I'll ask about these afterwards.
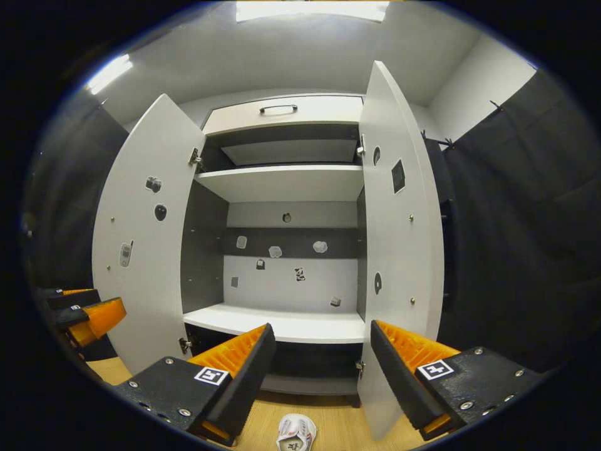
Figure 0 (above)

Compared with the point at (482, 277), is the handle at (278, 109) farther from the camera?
No
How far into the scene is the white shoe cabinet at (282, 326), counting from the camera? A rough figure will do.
Roughly 19 inches
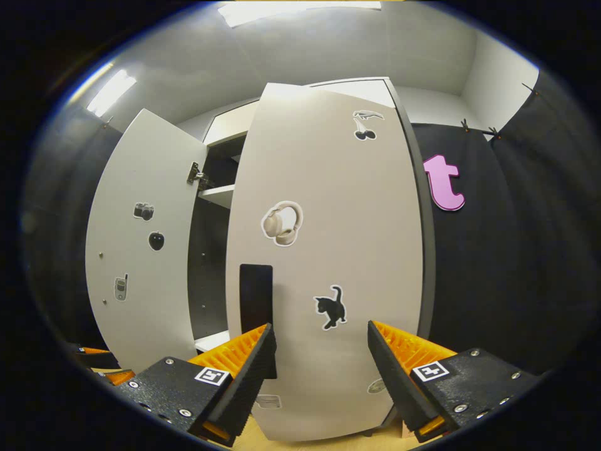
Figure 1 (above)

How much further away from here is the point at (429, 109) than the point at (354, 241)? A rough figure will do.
Roughly 32 inches
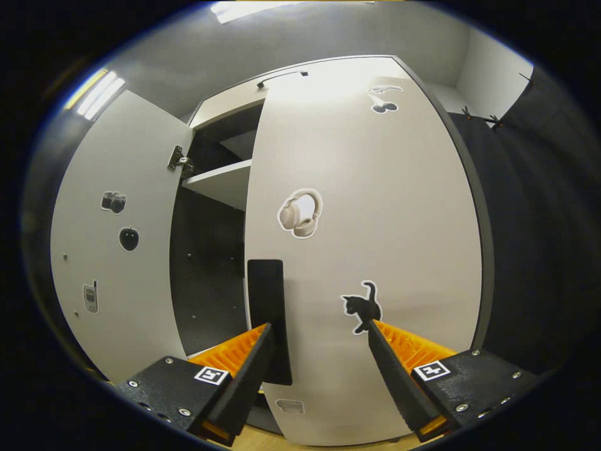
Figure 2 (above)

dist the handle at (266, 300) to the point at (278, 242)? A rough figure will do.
Roughly 3 inches
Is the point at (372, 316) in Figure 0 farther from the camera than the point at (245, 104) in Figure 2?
No
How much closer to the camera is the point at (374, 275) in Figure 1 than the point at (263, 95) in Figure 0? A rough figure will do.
64 inches
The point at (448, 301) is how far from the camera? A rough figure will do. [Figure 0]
Roughly 33 inches
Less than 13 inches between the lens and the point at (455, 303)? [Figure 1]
No
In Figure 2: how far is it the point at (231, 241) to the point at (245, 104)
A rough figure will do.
Roughly 18 inches
